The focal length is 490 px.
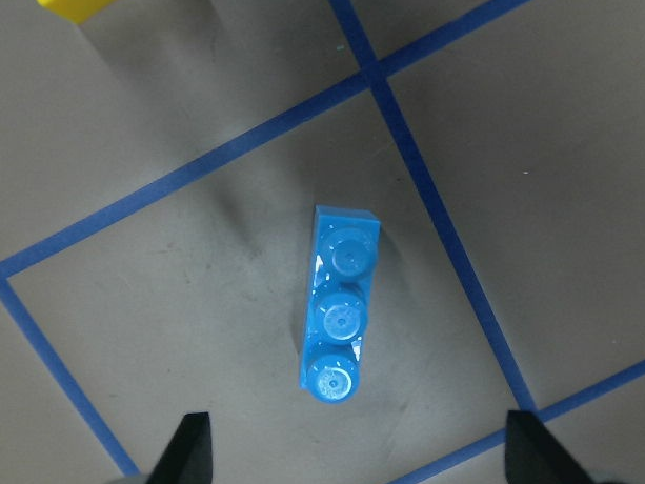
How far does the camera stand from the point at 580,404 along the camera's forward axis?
0.307m

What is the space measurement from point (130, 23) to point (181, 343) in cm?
17.2

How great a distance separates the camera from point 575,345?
0.297m

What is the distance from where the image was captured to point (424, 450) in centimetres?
30.7

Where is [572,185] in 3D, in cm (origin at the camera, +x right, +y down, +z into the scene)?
(14.1, -3.2, 27.6)

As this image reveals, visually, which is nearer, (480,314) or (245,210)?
(245,210)

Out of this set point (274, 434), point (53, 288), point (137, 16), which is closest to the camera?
point (137, 16)

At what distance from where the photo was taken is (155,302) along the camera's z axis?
276 mm

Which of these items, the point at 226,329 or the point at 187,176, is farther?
the point at 226,329

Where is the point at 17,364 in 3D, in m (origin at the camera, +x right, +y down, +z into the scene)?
(-0.175, 0.070, 0.279)

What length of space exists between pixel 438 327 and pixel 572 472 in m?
0.178

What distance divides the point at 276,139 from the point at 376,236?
0.077m

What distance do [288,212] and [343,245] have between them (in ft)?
0.179

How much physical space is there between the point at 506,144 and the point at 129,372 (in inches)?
9.85

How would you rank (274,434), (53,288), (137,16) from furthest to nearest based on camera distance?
(274,434) > (53,288) > (137,16)

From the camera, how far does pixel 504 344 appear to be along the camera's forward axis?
294 mm

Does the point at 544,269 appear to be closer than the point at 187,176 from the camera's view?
No

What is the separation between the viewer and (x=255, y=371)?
288 millimetres

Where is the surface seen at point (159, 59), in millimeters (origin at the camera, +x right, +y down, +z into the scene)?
(-83, -93, 248)

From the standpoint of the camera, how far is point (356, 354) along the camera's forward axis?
0.788ft

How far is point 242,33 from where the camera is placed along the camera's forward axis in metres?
0.247

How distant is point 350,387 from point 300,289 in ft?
0.224

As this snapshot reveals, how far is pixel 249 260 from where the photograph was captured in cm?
27.3
